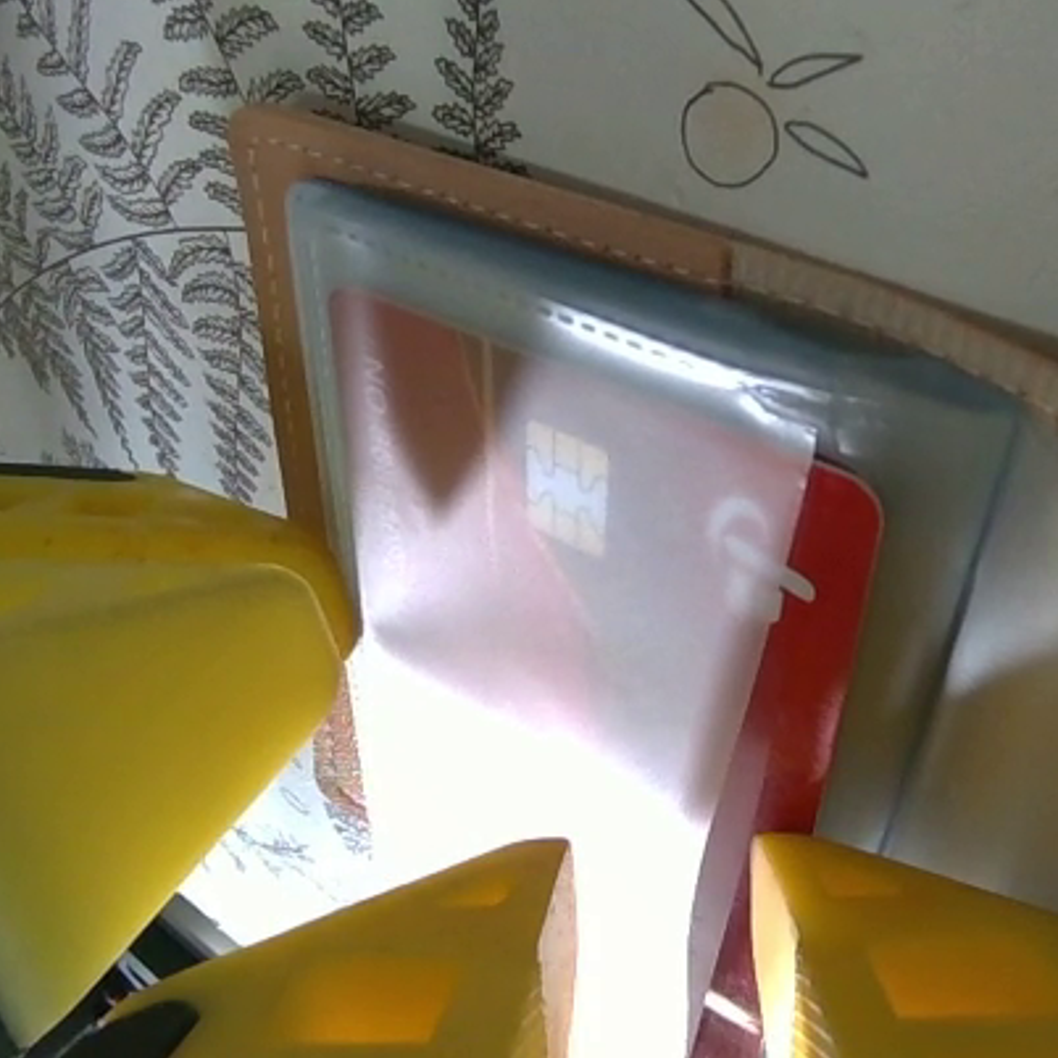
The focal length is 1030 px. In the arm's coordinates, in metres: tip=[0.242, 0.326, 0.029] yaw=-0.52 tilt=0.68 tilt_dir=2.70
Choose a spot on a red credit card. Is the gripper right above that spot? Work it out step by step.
Red credit card: at (785, 746)
Going straight down, the gripper lands at: (708, 843)
Error right in the picture ≈ 0.008 m
Error up in the picture ≈ 0.017 m
Picture right, in the arm's axes = (cos(yaw), sin(yaw)) = (cos(-0.52), sin(-0.52)) = (0.868, -0.497)
Picture up, in the arm's axes = (-sin(yaw), cos(yaw)) = (0.497, 0.868)
Move = error right · picture right + error up · picture up = 0.008 · (0.868, -0.497) + 0.017 · (0.497, 0.868) = (0.015, 0.011) m
Goal = tip + move = (0.242, 0.326) + (0.015, 0.011) = (0.257, 0.337) m
Length of the move = √(0.015² + 0.011²) = 0.019 m
Lined up (within 0.02 m)? 0.019 < 0.02, so yes
